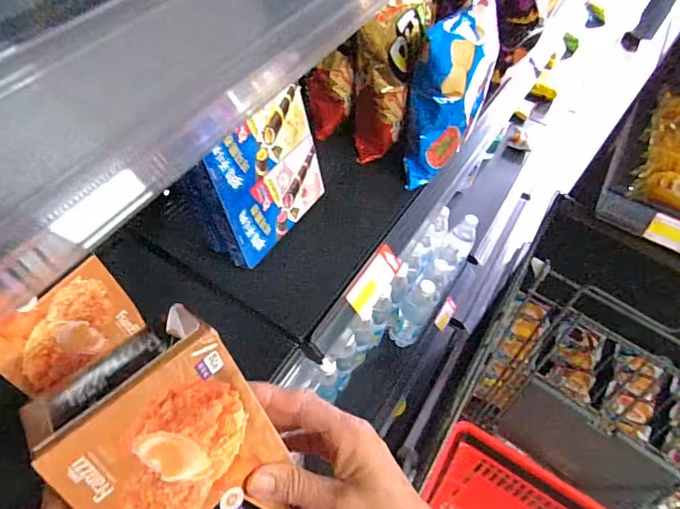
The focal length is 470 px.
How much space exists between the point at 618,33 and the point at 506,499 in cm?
240.4

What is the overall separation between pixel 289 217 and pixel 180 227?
126 mm

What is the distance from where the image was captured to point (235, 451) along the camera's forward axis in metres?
0.30

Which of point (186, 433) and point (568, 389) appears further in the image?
point (568, 389)

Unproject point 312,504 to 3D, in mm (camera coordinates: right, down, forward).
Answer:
(-18, 161, 307)

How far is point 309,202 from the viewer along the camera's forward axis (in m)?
0.58

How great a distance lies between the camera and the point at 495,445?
796 mm

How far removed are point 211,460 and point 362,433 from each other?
0.10 m

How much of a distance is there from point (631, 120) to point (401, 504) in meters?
0.73

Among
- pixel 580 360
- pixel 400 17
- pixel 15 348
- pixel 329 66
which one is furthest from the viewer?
pixel 580 360

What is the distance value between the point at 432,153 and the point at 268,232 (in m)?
0.24

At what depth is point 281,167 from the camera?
0.52 m

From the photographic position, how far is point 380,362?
3.605ft

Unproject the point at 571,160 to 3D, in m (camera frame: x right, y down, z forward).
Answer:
(0.930, -0.382, 1.925)

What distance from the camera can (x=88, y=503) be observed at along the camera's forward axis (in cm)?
24.5

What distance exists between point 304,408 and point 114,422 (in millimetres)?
129

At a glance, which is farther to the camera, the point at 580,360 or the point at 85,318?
the point at 580,360

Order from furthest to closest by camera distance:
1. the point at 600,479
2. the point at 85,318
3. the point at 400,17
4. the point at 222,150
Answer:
the point at 600,479, the point at 400,17, the point at 222,150, the point at 85,318

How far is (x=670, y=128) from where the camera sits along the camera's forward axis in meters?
0.68

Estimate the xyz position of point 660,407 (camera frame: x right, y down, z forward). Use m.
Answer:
(0.717, 0.342, 1.089)

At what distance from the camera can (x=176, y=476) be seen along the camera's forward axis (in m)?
0.28

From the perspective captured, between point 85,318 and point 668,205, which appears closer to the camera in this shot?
point 85,318

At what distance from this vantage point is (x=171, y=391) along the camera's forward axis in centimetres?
26.1
